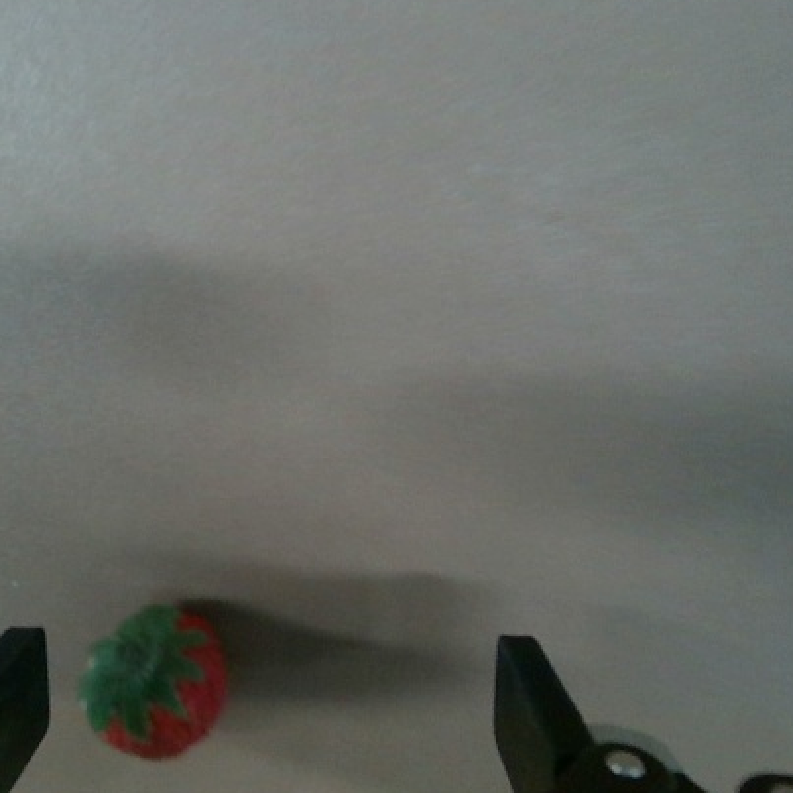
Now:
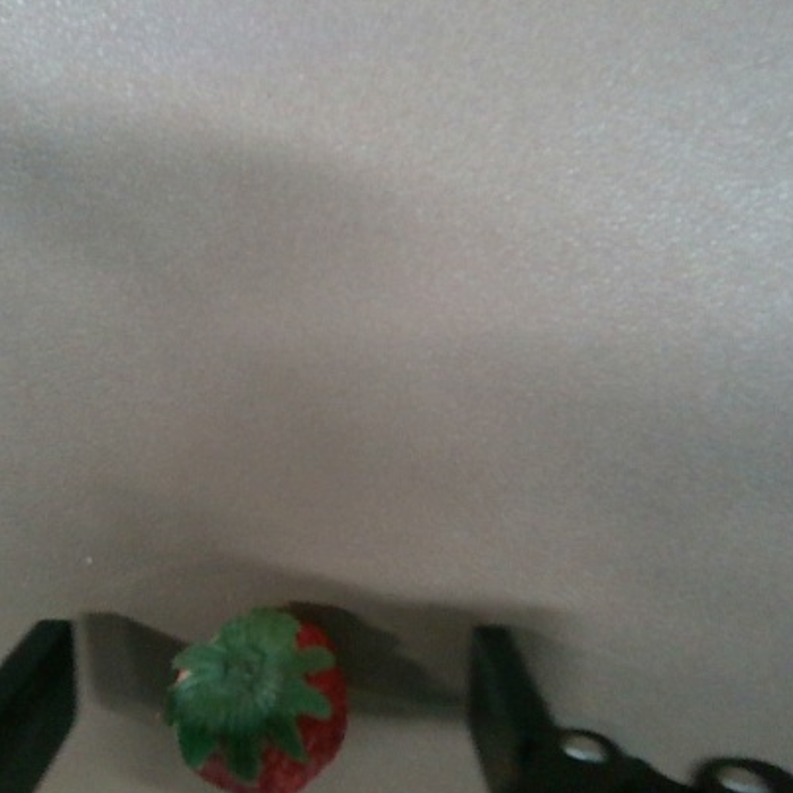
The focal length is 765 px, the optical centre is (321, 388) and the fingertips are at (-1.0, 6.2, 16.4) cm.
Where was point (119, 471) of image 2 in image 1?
[39, 506]
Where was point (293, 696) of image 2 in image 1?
[173, 668]
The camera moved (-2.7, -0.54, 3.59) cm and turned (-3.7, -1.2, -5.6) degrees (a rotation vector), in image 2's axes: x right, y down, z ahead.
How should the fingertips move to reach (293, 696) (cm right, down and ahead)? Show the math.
Same point in image 1: (173, 668)
Lens distortion: small
Without the rotation = (173, 668) rotated by (3.7, 1.2, 5.6) degrees = (169, 598)
Disparity in x = 169 - 293 = -124 px
Pixels from centre = 169 - 321 = -152 px
Depth = (focal length × move right - pixels from centre × move ahead) / disparity = (765 × (-2.7) - (-152) × 3.59) / (-124) = (-2065.5 - (-545.68)) / (-124) = -1519.82 / (-124) = 12.3 cm
Right of the camera = (x - centre x) × depth / focal length = (293 - 321) × 12.3 / 765 = -0.5 cm
Down from the camera = (y - centre y) × depth / focal length = (696 - 388) × 12.3 / 765 = 5.0 cm
From the fingertips = (right, down, depth) - fingertips = (-0.5, 5.0, 12.3) - (-1.0, 6.2, 16.4) = (0.5, -1.2, -4.1) cm
Is that point where the fingertips would close? maybe
